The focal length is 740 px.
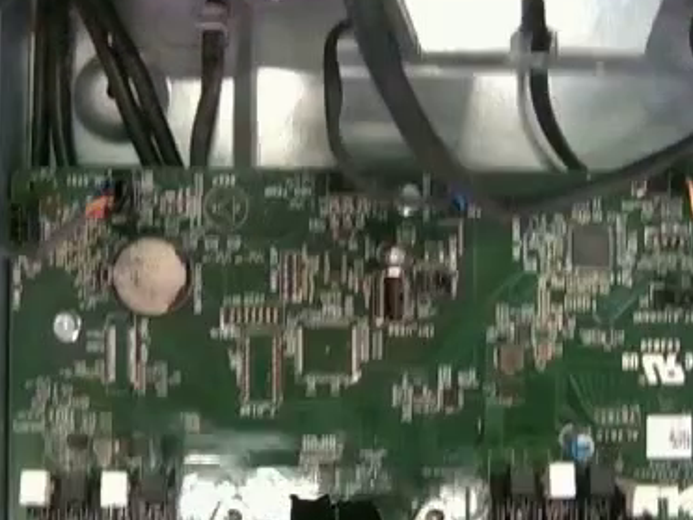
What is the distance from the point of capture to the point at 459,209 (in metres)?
0.211

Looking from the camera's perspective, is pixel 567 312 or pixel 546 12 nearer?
pixel 546 12

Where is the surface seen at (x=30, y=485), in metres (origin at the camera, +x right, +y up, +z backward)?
(-0.081, -0.058, -0.183)

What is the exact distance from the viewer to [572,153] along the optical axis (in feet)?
0.710

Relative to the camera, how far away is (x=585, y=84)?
0.750ft

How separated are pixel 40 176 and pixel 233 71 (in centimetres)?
6.5

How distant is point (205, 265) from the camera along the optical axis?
0.205m

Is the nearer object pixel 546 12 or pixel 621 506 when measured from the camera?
pixel 546 12

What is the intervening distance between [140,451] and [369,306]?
0.249 feet

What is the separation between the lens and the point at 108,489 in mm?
185

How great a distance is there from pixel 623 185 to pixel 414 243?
2.34 inches

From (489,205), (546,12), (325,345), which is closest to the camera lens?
(546,12)

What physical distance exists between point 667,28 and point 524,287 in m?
0.094

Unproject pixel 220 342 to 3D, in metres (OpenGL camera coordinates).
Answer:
(-0.035, -0.023, -0.206)

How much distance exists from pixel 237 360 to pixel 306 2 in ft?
0.356

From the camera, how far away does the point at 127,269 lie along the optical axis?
0.198 m

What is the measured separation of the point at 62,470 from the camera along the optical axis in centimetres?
20.1

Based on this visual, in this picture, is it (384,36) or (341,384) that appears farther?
(341,384)

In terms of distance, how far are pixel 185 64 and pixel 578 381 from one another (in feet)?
0.488

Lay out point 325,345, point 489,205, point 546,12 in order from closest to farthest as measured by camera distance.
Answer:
point 546,12, point 489,205, point 325,345

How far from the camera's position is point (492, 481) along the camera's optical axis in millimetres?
211

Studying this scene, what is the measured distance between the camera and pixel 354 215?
0.209 meters

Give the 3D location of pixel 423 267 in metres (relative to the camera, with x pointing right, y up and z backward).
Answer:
(0.021, -0.002, -0.210)
